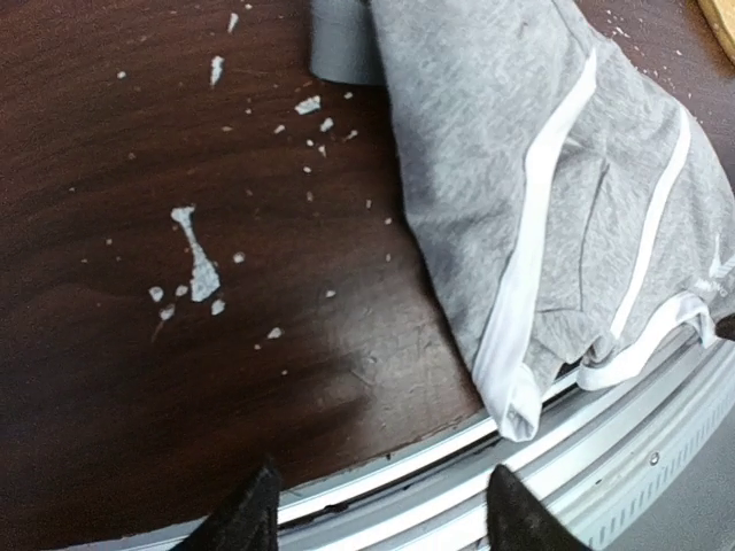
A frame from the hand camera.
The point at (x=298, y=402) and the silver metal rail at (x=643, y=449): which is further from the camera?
The silver metal rail at (x=643, y=449).
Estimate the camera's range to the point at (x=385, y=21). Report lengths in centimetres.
Around 10.5 centimetres.
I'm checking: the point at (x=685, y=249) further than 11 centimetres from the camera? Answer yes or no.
Yes.
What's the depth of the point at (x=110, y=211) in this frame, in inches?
Around 4.2 inches.
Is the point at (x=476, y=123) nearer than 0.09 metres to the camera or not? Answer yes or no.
No.
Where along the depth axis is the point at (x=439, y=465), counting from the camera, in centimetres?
Around 15.2 centimetres.
